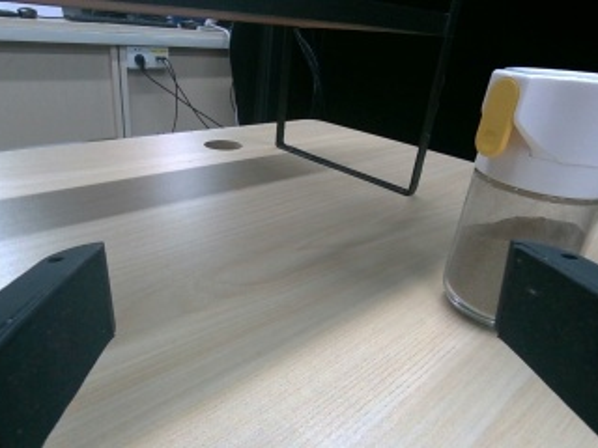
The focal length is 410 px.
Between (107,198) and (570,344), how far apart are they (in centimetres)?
35.1

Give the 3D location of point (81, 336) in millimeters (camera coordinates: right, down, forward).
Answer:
(-49, 25, 88)

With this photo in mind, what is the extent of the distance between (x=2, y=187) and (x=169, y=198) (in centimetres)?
15.0

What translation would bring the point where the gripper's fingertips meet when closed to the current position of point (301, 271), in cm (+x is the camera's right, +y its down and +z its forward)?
(0.0, 2.4, 16.1)

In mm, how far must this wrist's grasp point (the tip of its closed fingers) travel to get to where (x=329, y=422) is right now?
93

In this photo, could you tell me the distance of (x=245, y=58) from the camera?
1660 millimetres

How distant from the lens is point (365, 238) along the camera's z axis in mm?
334

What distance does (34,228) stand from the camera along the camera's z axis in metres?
0.287

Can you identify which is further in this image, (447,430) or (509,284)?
(447,430)

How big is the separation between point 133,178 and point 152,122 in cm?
145.3

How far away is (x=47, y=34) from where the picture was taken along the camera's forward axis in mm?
1309

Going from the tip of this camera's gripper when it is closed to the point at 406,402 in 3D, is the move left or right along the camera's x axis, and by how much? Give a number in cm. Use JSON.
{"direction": "right", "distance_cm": 4.6}

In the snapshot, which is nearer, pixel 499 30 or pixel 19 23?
pixel 499 30

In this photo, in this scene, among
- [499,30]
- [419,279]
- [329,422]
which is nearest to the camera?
[329,422]

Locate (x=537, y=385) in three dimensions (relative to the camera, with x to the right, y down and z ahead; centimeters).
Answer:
(11.4, 7.8, 20.2)

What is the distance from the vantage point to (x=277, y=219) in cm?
34.8

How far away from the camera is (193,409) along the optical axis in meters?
0.164

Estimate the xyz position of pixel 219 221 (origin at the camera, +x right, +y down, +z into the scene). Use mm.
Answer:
(-66, -2, 333)

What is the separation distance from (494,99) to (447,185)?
31.0cm

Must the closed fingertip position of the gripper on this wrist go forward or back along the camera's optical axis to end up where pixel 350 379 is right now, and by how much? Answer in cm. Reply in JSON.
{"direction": "forward", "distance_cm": 7.7}

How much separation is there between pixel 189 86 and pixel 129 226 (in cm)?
163.5

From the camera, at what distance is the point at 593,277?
8.6 cm

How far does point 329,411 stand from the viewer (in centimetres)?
17.3

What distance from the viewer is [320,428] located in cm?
16.5

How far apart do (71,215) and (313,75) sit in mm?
1356

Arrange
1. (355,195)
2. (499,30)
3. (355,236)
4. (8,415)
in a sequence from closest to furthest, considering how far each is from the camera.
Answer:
(8,415) < (355,236) < (355,195) < (499,30)
